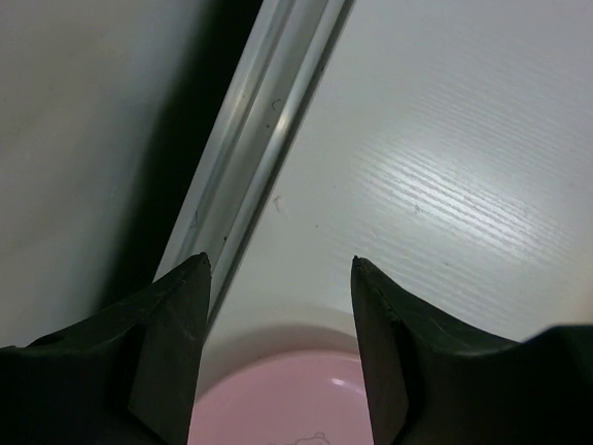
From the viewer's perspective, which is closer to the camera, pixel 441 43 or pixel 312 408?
pixel 441 43

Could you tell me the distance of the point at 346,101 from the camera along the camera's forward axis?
9.42 inches

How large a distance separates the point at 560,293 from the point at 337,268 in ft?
0.52

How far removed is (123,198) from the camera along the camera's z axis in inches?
10.38

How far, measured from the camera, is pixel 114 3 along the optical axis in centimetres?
23.2

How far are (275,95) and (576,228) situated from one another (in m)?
0.22

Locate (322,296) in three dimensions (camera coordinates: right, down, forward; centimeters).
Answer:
(1.7, 4.9, 26.9)

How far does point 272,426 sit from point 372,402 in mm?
212

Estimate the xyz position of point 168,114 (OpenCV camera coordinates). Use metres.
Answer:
(-0.081, -0.068, 0.253)

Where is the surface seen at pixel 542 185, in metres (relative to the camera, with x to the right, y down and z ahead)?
(0.159, -0.024, 0.257)

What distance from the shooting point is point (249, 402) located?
28.6cm

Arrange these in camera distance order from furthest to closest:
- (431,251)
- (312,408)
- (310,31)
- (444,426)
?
1. (312,408)
2. (431,251)
3. (310,31)
4. (444,426)

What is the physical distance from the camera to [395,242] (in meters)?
0.26

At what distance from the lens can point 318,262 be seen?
0.26 meters

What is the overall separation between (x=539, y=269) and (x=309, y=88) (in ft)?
0.64

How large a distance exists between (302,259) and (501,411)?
21.5 centimetres

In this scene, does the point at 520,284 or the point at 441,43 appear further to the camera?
the point at 520,284

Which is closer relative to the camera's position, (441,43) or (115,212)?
(441,43)

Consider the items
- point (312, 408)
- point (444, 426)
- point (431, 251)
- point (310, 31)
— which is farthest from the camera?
point (312, 408)

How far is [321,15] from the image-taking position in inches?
9.09

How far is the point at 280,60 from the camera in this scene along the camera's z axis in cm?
23.7

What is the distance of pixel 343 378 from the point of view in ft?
0.93

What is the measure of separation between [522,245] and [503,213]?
27 millimetres
